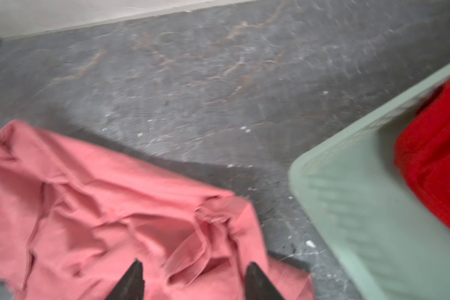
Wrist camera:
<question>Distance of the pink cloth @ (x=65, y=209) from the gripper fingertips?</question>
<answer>28.2 centimetres</answer>
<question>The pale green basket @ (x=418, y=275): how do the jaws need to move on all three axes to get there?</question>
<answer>right by 21.7 centimetres, down by 9.3 centimetres and forward by 5.8 centimetres</answer>
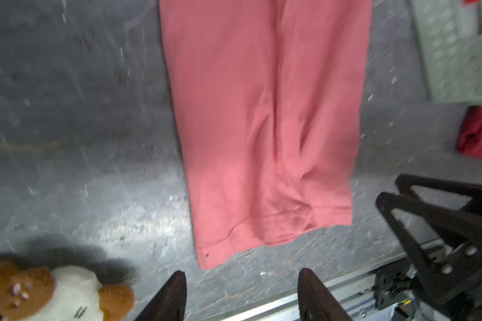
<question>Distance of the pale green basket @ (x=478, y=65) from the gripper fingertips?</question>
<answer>37.0 centimetres</answer>
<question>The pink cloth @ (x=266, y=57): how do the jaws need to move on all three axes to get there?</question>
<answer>right by 2.4 centimetres, up by 8.9 centimetres and forward by 15.5 centimetres</answer>
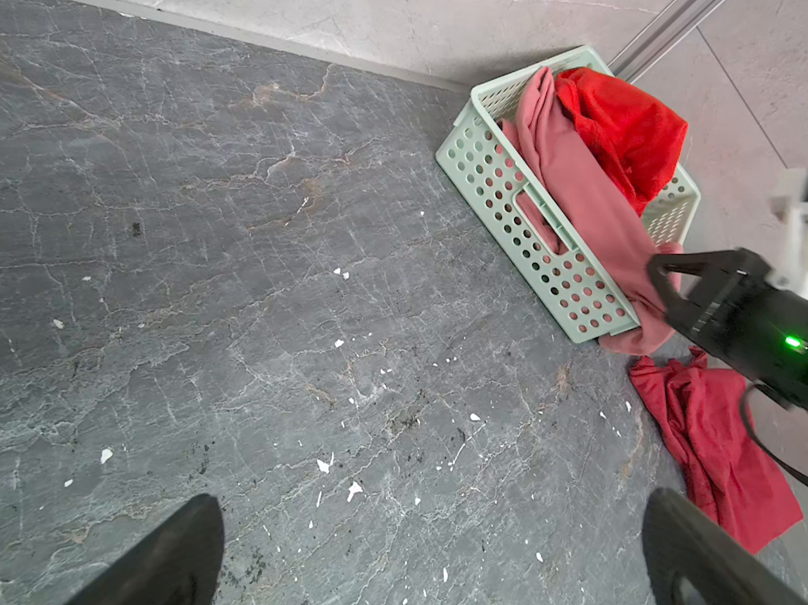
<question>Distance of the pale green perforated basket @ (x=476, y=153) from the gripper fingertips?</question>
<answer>35.3 centimetres</answer>
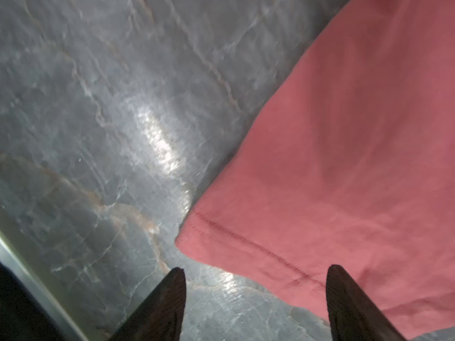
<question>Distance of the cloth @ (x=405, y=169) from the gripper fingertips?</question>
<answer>10.0 centimetres</answer>
